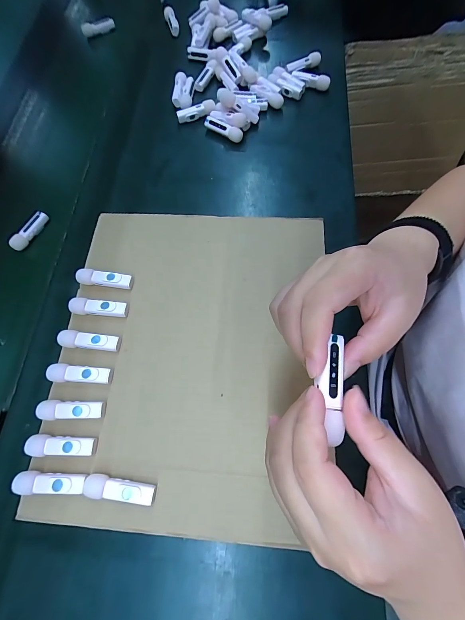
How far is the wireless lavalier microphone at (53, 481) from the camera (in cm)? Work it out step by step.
Opposite edges: (11, 483), (84, 483)
Real size parallel to the image plane ≈ 6.8 cm
Apparent size = 84 - 11 = 73 px
Focal length ≈ 280 px
Distance = focal length * real size / apparent size = 280 * 6.8 / 73 = 26.1 cm
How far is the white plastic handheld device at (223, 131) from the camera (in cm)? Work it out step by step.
Opposite edges: (205, 119), (242, 138)
Real size parallel to the image plane ≈ 6.5 cm
Apparent size = sqrt((242 - 205)^2 + (138 - 119)^2) = 42 px
Distance = focal length * real size / apparent size = 280 * 6.5 / 42 = 43.3 cm
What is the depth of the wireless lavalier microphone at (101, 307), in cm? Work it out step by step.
Opposite edges: (68, 304), (127, 310)
Real size parallel to the image plane ≈ 6.9 cm
Apparent size = sqrt((127 - 68)^2 + (310 - 304)^2) = 59 px
Distance = focal length * real size / apparent size = 280 * 6.9 / 59 = 32.7 cm
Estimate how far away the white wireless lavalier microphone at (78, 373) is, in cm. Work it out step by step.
Opposite edges: (45, 372), (111, 375)
Real size parallel to the image plane ≈ 7.0 cm
Apparent size = sqrt((111 - 45)^2 + (375 - 372)^2) = 66 px
Distance = focal length * real size / apparent size = 280 * 7.0 / 66 = 29.7 cm
